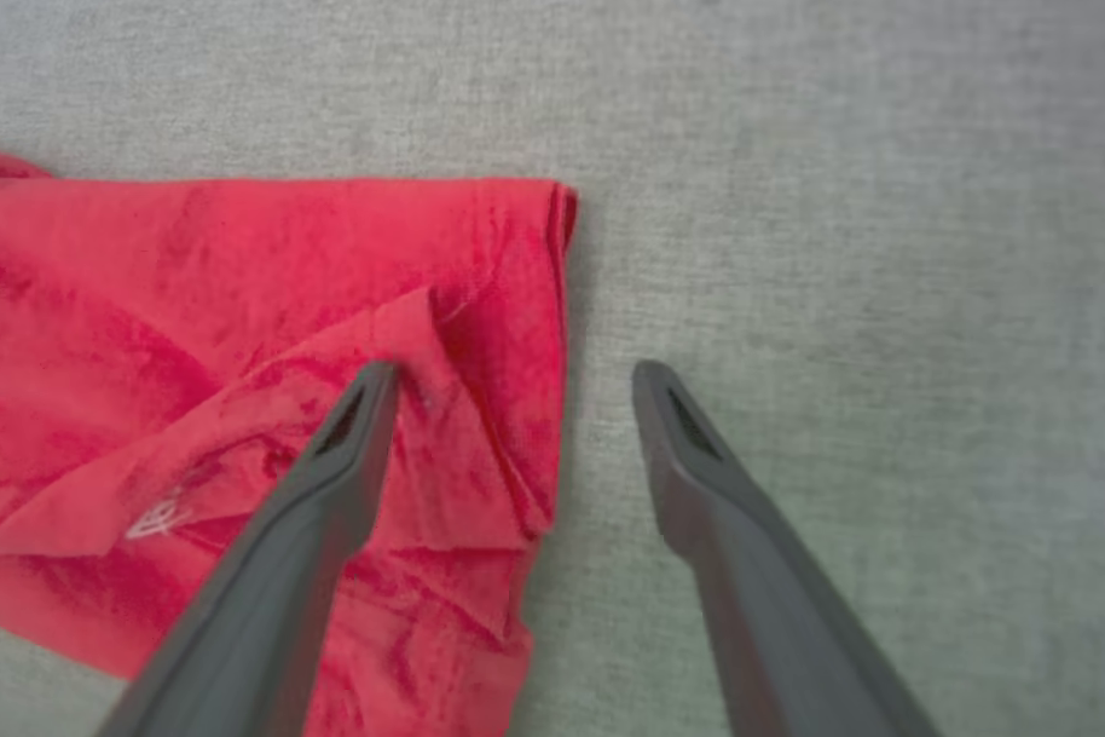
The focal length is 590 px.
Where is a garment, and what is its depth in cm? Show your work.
Location: (50, 355)
Opposite edges: (122, 675), (155, 182)
Size in the image = √((155 - 122)² + (675 - 182)²) = 494 px
Physical size ≈ 12.2 cm
Distance from the camera = focal length · physical size / size in the image = 590 · 12.2 / 494 = 14.6 cm
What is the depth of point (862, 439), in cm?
10.6
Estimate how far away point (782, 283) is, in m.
0.112
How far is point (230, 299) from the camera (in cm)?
13.9
